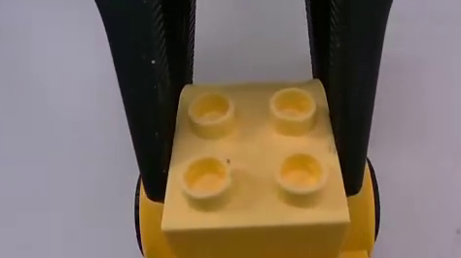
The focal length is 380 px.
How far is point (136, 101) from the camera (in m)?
0.071
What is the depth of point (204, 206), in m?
0.067
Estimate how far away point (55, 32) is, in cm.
19.1
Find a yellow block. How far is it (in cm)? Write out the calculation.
Pixel: (256, 193)
Edges: (168, 179), (340, 172)
Span in the image = √((340 − 168)² + (179 − 172)²) = 172 px
Physical span ≈ 3.2 cm
Depth = focal length × physical span ÷ span in the image = 380 × 3.2 ÷ 172 = 7.1 cm
